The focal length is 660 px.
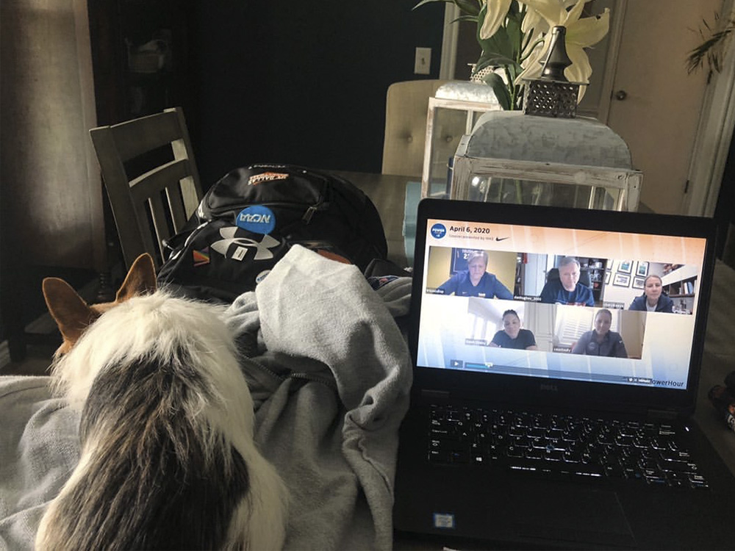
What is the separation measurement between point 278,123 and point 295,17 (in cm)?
52

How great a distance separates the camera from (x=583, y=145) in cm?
90

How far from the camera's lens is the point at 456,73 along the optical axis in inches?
129

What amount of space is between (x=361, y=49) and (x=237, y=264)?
2346 millimetres

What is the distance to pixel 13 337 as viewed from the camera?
2.22m

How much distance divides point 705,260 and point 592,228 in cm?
14

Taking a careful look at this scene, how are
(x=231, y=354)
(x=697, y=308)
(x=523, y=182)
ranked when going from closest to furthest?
(x=231, y=354)
(x=697, y=308)
(x=523, y=182)

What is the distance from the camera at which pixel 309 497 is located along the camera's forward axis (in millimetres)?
614

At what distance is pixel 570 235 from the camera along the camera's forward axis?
2.64 ft

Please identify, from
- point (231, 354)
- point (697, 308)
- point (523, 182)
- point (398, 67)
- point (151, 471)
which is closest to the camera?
point (151, 471)

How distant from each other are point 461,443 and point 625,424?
0.67ft

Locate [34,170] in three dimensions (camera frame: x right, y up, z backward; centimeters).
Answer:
(-117, 37, -231)

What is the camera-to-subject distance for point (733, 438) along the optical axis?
0.78 metres

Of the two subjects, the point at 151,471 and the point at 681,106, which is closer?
the point at 151,471

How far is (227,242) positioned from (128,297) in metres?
0.48

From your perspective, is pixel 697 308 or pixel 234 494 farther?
pixel 697 308

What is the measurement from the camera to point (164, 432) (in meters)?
0.52

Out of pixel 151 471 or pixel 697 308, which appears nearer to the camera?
pixel 151 471

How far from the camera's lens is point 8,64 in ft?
7.13

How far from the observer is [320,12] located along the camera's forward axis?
320 cm

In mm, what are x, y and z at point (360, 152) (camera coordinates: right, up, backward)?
(-36, 635, -3391)

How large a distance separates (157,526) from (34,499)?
212 mm

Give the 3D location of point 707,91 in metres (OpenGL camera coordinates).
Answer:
(1.92, 1.04, -3.71)
